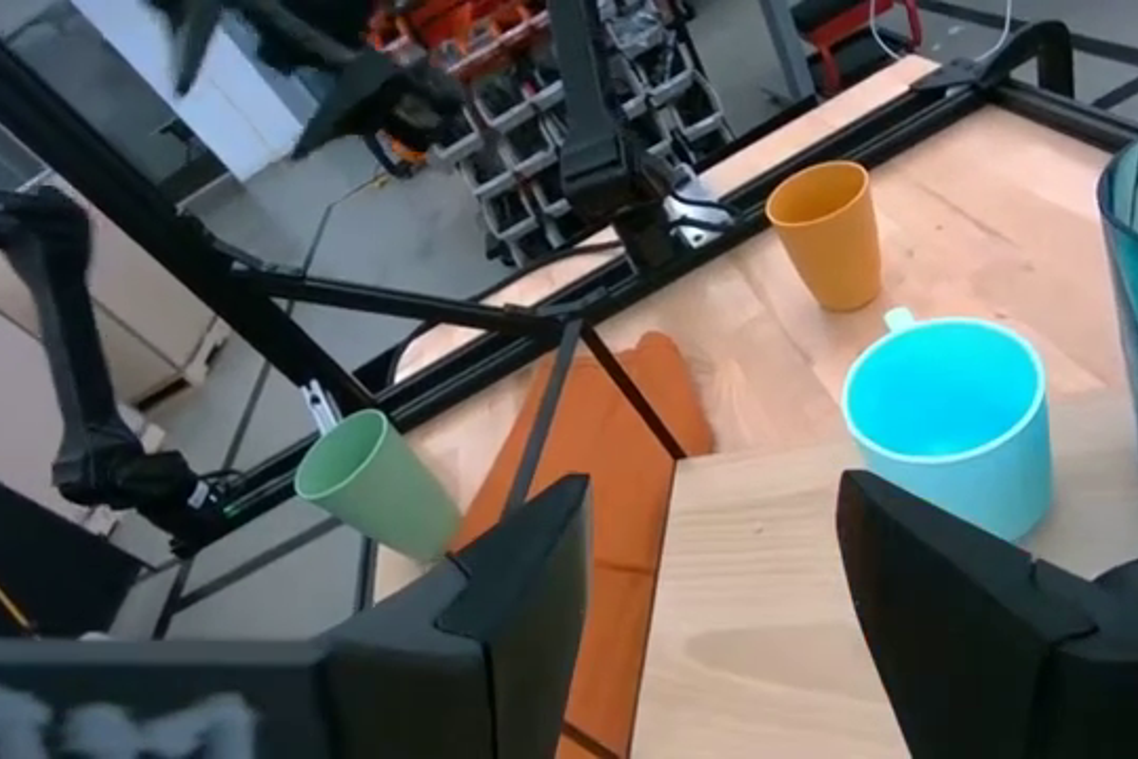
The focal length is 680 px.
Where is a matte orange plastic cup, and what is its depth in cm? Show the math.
Pixel: (820, 232)
Edges: (812, 167), (837, 311)
Size in pixels = sqrt((837 - 812)^2 + (311 - 167)^2) = 146 px
Real size ≈ 11.6 cm
Depth = focal length * real size / size in pixels = 680 * 11.6 / 146 = 54.0 cm
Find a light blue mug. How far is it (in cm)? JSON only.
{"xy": [947, 382], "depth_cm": 34.4}
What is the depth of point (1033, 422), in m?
0.277
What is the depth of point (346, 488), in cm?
49.7
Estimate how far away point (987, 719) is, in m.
0.067
